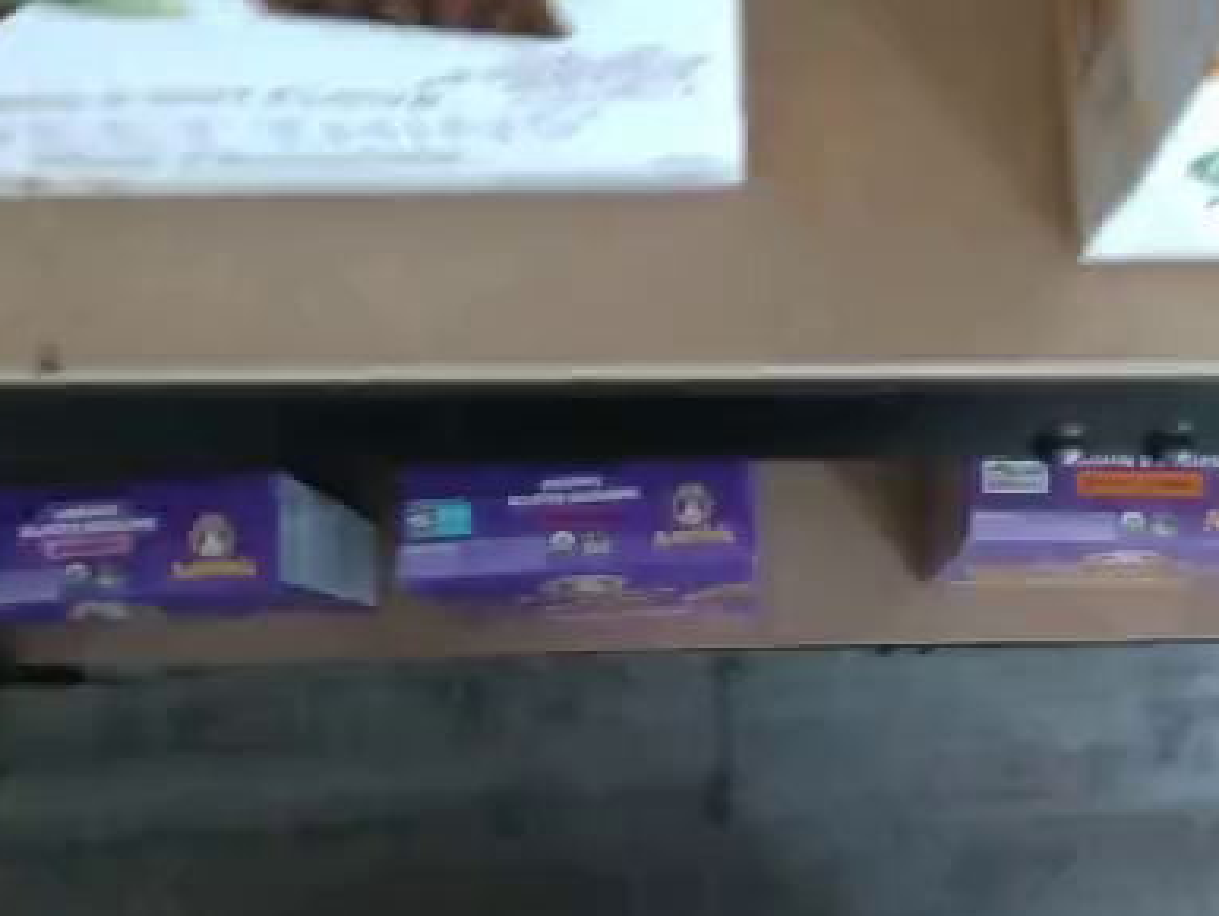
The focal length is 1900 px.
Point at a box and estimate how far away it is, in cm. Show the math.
Pixel: (203, 541)
Edges: (139, 485), (143, 614)
Size in the image = √((143 − 139)² + (614 − 485)²) = 129 px
True size ≈ 5.0 cm
Depth = focal length × true size / size in the image = 1900 × 5.0 / 129 = 73.6 cm
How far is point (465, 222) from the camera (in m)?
0.298
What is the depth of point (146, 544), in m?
0.727
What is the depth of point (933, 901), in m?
0.978
